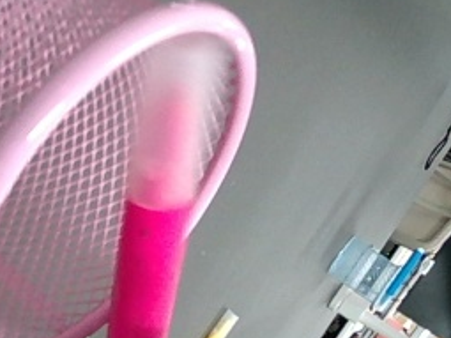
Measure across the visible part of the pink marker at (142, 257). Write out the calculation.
Physical size ≈ 1.5 cm
Opposite edges: (118, 253), (181, 265)
Size in the image = √((181 − 118)² + (265 − 253)²) = 64 px
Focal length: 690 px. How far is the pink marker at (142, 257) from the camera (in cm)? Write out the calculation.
Distance from the camera = focal length × physical size / size in the image = 690 × 1.5 / 64 = 16.2 cm
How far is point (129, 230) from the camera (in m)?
0.150
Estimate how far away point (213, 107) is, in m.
0.165
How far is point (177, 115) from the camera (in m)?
0.153
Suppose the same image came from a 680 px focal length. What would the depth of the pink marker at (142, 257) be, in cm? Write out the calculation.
Distance from the camera = focal length × physical size / size in the image = 680 × 1.5 / 64 = 15.9 cm
